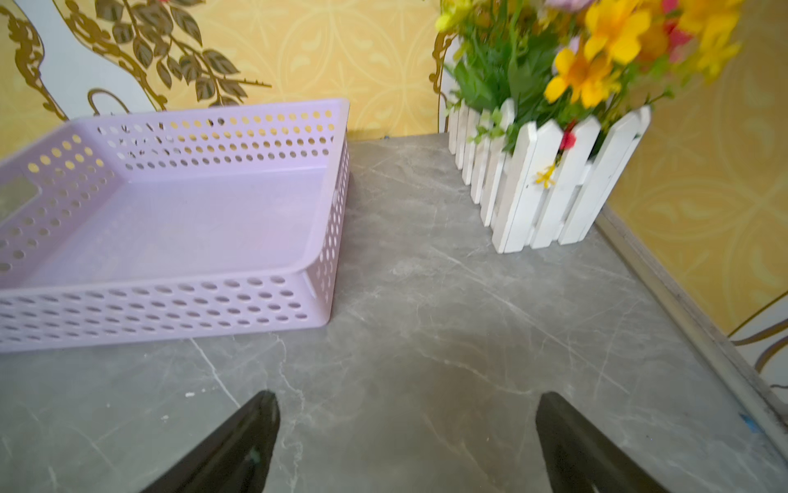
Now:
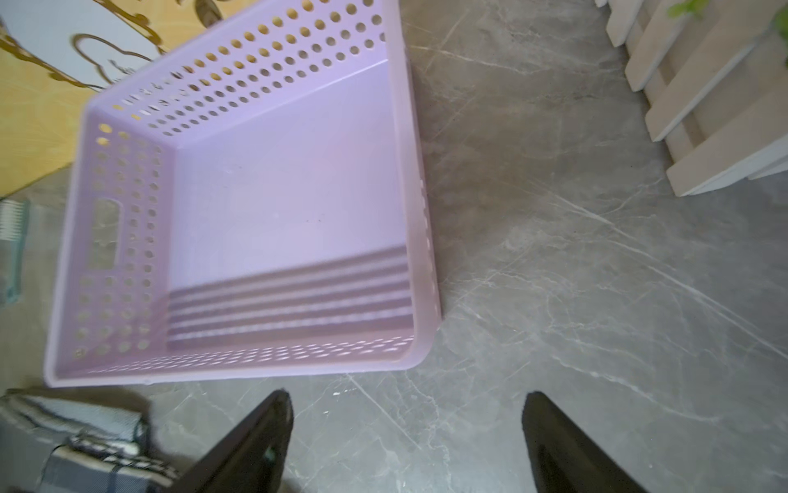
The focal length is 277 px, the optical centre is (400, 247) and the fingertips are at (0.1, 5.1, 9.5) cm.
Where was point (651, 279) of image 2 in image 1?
[485, 297]
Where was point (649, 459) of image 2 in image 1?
[486, 433]
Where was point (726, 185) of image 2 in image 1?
[520, 249]
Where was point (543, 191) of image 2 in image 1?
[422, 243]
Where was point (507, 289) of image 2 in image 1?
[388, 299]
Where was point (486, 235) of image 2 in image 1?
[379, 264]
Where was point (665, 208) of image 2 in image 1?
[491, 259]
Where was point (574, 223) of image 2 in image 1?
[439, 262]
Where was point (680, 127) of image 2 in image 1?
[494, 215]
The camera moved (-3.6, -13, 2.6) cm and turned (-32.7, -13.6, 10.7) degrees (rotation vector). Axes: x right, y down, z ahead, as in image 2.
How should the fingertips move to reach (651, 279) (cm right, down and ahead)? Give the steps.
Match in image 1: (485, 297)
Lens distortion: small
With the camera's turn undone = (485, 297) rotated by (32.7, 13.6, -10.7) degrees = (570, 100)
Disparity in y = 100 − 279 = -179 px
Pixels from centre = 100 − 247 = -147 px
Depth = (focal length × move down − pixels from centre × move ahead) ÷ disparity = (277 × (-13) − (-147) × 2.6) ÷ (-179) = (-3601 − (-382.2)) ÷ (-179) = -3218.8 ÷ (-179) = 18.0 cm
Right of the camera ≈ 16.4 cm
Down from the camera ≈ 1.9 cm
Offset = (right, down, depth) − fingertips = (16.4, 1.9, 18.0) − (0.1, 5.1, 9.5) = (16.3, -3.2, 8.5) cm
Between the fingers? no
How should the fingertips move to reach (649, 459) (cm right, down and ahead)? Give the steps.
Match in image 1: (486, 433)
Lens distortion: small
With the camera's turn undone = (486, 433) rotated by (32.7, 13.6, -10.7) degrees = (562, 239)
Disparity in y = 239 − 459 = -220 px
Pixels from centre = 239 − 247 = -8 px
Depth = (focal length × move down − pixels from centre × move ahead) ÷ disparity = (277 × (-13) − (-8) × 2.6) ÷ (-220) = (-3601 − (-20.8)) ÷ (-220) = -3580.2 ÷ (-220) = 16.3 cm
Right of the camera ≈ 14.7 cm
Down from the camera ≈ 11.7 cm
Offset = (right, down, depth) − fingertips = (14.7, 11.7, 16.3) − (0.1, 5.1, 9.5) = (14.6, 6.6, 6.8) cm
Between the fingers? no
